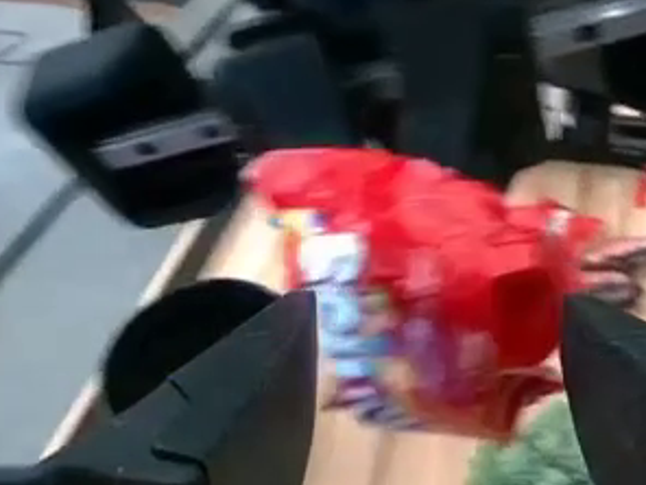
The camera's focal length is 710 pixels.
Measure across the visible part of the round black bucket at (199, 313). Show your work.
True span: about 12.3 cm
Edge pixels: (103, 381), (240, 280)
Apparent span = sqrt((240 - 103)^2 + (381 - 280)^2) = 170 px
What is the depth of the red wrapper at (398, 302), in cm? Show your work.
True span: about 4.5 cm
Edge pixels: (368, 419), (434, 165)
Apparent span = sqrt((434 - 368)^2 + (419 - 165)^2) = 262 px
Distance = focal length * true span / apparent span = 710 * 4.5 / 262 = 12.2 cm
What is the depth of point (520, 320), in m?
0.110
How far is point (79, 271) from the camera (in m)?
1.919
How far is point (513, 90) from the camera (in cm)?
16.6
